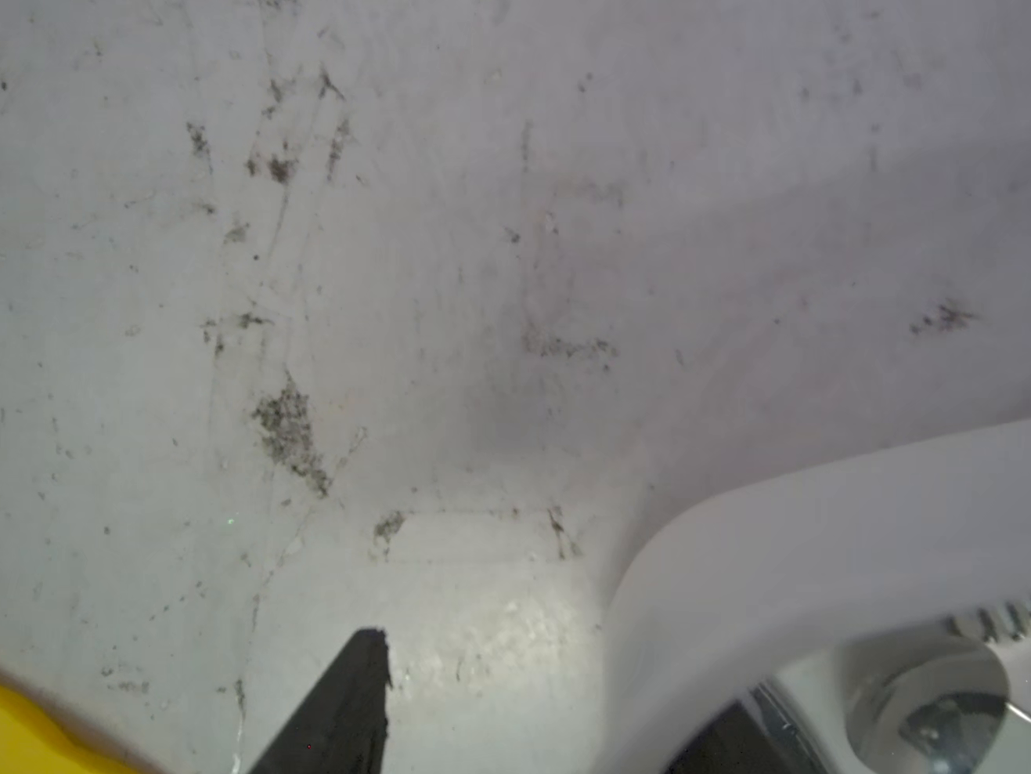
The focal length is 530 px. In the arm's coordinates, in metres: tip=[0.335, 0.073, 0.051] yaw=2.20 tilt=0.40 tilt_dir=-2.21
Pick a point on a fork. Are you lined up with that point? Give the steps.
Fork: pixel (1024, 629)
Where the gripper would land: (525, 557)
Gap right in the picture ≈ 0.114 m
Gap up in the picture ≈ -0.011 m
Picture right, in the arm's axes = (cos(yaw), sin(yaw)) = (cos(2.20), sin(2.20)) = (-0.589, 0.808)
Picture up, in the arm's axes = (-sin(yaw), cos(yaw)) = (-0.808, -0.589)
Move = gap right × picture right + gap up × picture up = 0.114 × (-0.589, 0.808) + (-0.011) × (-0.808, -0.589) = (-0.058, 0.099) m
Goal = tip + move = (0.335, 0.073) + (-0.058, 0.099) = (0.277, 0.172) m
Length of the move = √((-0.058)² + 0.099²) = 0.115 m
Lined up (within 0.02 m)? 0.115 ≥ 0.02, so no
